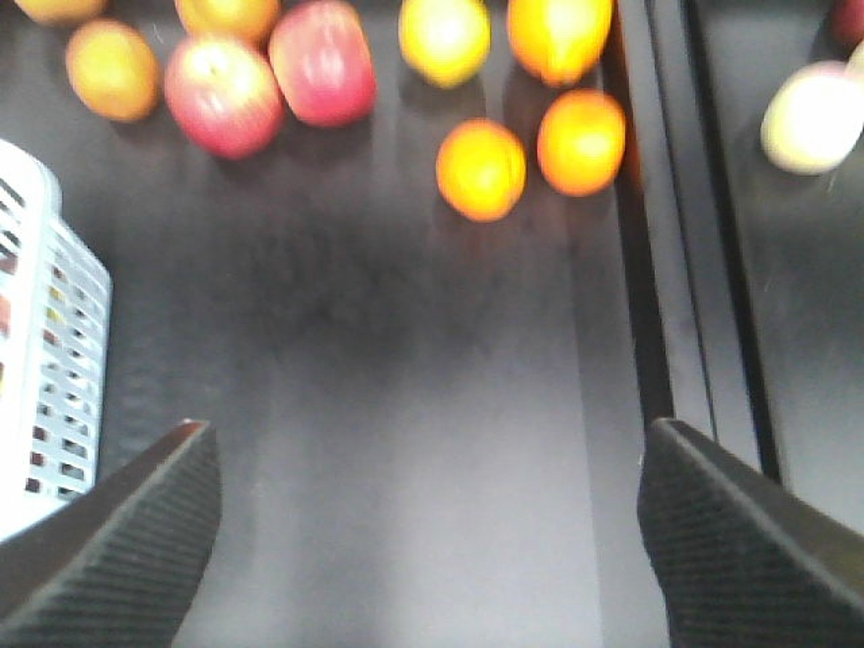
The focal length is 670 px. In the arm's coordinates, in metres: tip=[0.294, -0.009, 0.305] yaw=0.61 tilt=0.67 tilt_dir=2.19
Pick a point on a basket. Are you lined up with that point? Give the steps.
Basket: pixel (56, 286)
Going straight down, the gripper lands at: (429, 502)
Offset right in the image ≈ -0.262 m
Offset up in the image ≈ 0.142 m
Image right, in the arm's axes = (cos(yaw), sin(yaw)) = (cos(0.61), sin(0.61)) = (0.820, 0.573)
Image up, in the arm's axes = (-sin(yaw), cos(yaw)) = (-0.573, 0.820)
Move = offset right × image right + offset up × image up = -0.262 × (0.820, 0.573) + 0.142 × (-0.573, 0.820) = (-0.296, -0.034) m
Goal = tip + move = (0.294, -0.009) + (-0.296, -0.034) = (-0.002, -0.043) m
Length of the move = √((-0.296)² + (-0.034)²) = 0.298 m
Lined up (within 0.02 m)? 0.298 ≥ 0.02, so no
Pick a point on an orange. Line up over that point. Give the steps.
Orange: pixel (481, 155)
Going straight down, the gripper lands at: (429, 502)
Offset right in the image ≈ 0.038 m
Offset up in the image ≈ 0.265 m
Image right, in the arm's axes = (cos(yaw), sin(yaw)) = (cos(0.61), sin(0.61)) = (0.820, 0.573)
Image up, in the arm's axes = (-sin(yaw), cos(yaw)) = (-0.573, 0.820)
Move = offset right × image right + offset up × image up = 0.038 × (0.820, 0.573) + 0.265 × (-0.573, 0.820) = (-0.121, 0.239) m
Goal = tip + move = (0.294, -0.009) + (-0.121, 0.239) = (0.173, 0.230) m
Length of the move = √((-0.121)² + 0.239²) = 0.268 m
Lined up before moving (within 0.02 m)? 0.268 ≥ 0.02, so no
